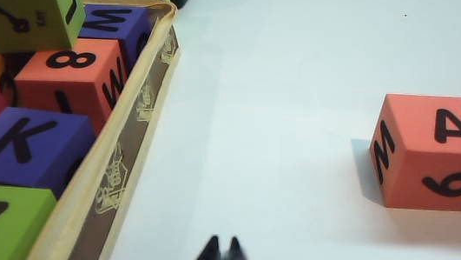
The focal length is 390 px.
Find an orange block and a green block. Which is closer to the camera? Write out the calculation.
Orange block: at (432, 153), depth ≈ 22.1 cm
Green block: at (29, 3), depth ≈ 25.3 cm
Depths: 22.1 < 25.3
Closer: orange block
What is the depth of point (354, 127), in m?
0.310
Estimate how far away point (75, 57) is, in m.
0.271
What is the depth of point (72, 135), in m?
0.211
